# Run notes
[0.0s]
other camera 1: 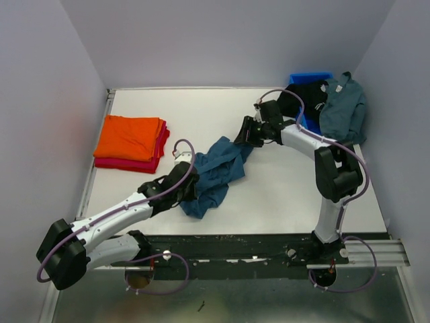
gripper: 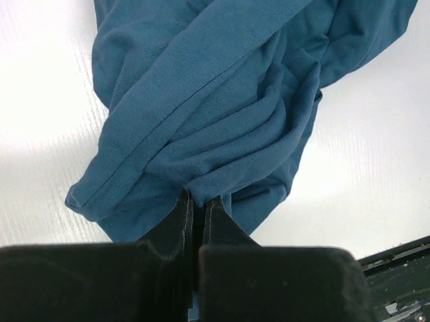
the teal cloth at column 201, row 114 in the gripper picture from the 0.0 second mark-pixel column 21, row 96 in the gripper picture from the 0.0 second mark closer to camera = the teal cloth at column 201, row 114 in the gripper picture from the 0.0 second mark
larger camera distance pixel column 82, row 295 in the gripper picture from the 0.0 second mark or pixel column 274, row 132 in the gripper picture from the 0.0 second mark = pixel column 274, row 132 in the gripper picture from the 0.0 second mark
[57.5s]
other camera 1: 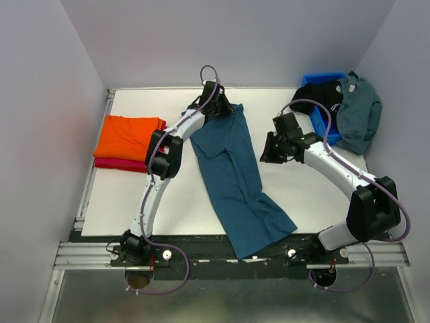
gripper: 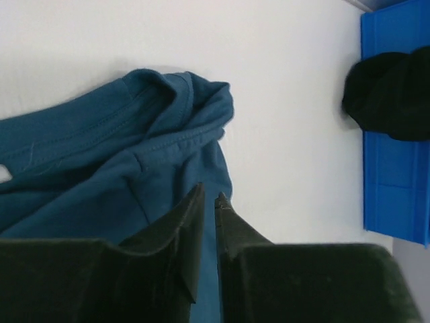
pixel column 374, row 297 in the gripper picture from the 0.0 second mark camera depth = 29.3 cm
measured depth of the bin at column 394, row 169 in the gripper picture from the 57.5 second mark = 37.9 cm
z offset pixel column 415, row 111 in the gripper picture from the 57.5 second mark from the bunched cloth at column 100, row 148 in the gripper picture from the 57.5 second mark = 16.5 cm
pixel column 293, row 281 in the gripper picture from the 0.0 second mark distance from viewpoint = 3.1 cm
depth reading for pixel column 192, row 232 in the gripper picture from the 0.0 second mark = 8.7 cm
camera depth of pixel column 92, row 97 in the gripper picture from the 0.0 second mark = 18.7 cm
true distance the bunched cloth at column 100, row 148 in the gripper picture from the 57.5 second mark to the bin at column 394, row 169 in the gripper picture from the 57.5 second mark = 40.1 cm
